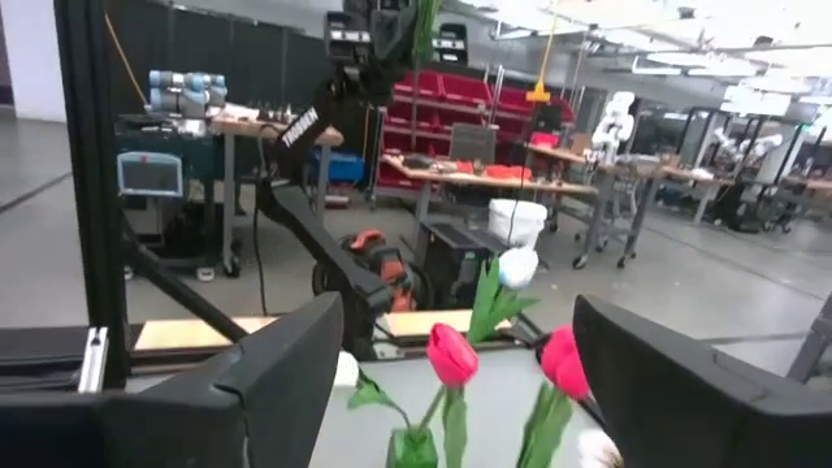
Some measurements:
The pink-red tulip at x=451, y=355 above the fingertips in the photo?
no
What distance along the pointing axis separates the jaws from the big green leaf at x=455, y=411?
5.7 inches
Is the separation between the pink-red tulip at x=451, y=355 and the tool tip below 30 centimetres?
yes
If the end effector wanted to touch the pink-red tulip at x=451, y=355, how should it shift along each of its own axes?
0.5 inches right / 5.1 inches down / 6.1 inches forward
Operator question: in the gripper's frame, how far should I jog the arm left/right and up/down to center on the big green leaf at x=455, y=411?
0.6 inches right / 6.8 inches down
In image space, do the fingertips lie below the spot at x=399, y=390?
no
